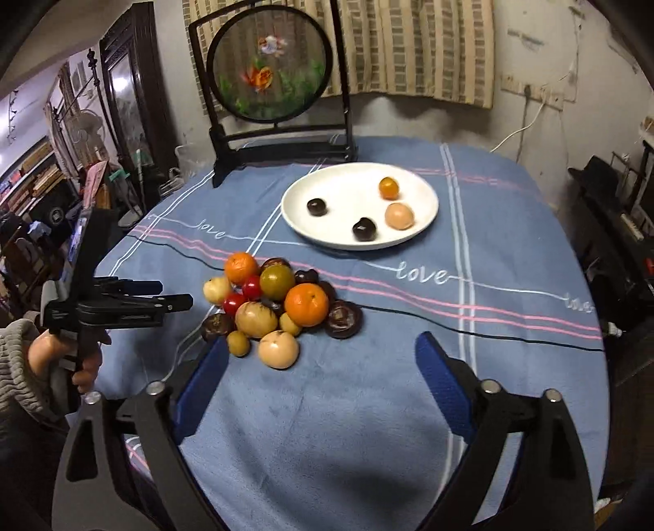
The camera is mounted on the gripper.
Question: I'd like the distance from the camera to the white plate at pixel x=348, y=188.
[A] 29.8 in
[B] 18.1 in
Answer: [B] 18.1 in

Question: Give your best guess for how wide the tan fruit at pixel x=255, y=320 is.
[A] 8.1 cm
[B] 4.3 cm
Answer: [B] 4.3 cm

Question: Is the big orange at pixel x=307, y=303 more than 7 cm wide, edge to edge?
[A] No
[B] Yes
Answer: [A] No

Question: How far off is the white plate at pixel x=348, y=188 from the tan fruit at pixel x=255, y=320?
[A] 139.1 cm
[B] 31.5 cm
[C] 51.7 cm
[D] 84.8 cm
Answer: [B] 31.5 cm

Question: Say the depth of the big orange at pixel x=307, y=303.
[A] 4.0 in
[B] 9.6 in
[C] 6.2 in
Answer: [B] 9.6 in

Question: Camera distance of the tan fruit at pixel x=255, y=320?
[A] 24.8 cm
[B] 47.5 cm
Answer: [A] 24.8 cm

